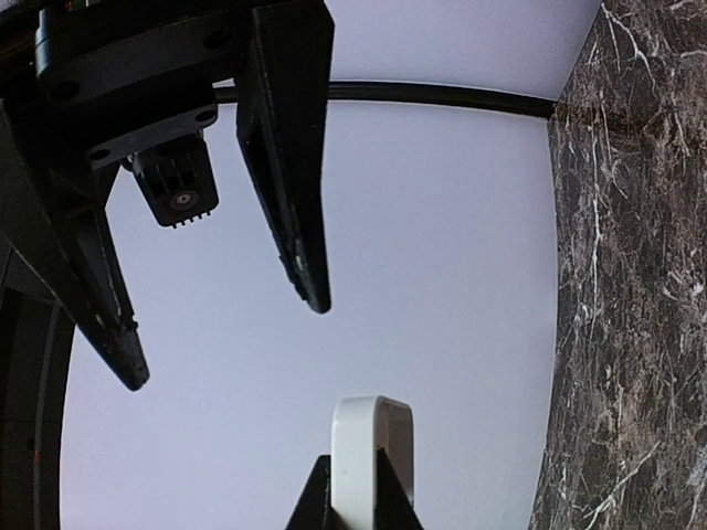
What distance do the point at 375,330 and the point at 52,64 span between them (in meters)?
0.574

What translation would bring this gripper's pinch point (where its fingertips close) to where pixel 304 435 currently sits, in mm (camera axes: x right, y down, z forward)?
(-67, 219, 477)

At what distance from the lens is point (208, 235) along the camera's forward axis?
69.5cm

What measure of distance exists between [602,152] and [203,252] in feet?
2.221

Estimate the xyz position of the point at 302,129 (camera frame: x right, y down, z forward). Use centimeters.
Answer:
(-1.0, -3.1, 8.3)

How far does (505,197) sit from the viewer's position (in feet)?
2.055

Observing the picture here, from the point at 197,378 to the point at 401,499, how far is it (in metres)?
0.635

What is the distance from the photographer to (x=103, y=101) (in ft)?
0.300

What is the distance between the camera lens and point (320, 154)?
0.087 metres

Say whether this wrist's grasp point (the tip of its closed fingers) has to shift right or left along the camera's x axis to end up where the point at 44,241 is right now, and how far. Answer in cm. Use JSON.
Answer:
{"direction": "left", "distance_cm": 6.5}

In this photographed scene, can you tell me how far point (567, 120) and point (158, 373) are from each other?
0.840 m

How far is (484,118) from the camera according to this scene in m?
0.681

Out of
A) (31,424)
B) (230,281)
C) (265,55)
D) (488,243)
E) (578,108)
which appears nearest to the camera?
(265,55)

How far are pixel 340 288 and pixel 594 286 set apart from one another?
0.391m

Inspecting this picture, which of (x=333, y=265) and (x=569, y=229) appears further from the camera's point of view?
(x=333, y=265)

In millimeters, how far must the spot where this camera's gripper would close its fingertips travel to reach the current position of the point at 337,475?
27

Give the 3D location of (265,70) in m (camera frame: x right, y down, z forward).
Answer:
(-0.017, -0.044, 0.075)

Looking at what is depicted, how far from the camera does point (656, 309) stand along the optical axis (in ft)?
0.870

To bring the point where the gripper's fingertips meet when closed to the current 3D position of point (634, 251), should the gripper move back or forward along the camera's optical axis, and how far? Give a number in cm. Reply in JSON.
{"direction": "forward", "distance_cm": 22.4}

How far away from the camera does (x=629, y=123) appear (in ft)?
1.048

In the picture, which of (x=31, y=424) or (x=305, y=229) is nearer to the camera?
(x=305, y=229)

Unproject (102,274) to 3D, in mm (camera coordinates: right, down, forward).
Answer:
(-70, 2, 94)

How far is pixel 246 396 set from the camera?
0.600 metres

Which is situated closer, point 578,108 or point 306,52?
point 306,52

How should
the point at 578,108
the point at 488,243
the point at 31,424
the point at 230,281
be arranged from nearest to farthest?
the point at 578,108 → the point at 488,243 → the point at 230,281 → the point at 31,424

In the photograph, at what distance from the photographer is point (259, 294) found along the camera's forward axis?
64.9 cm

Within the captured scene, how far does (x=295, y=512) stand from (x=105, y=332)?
0.057m
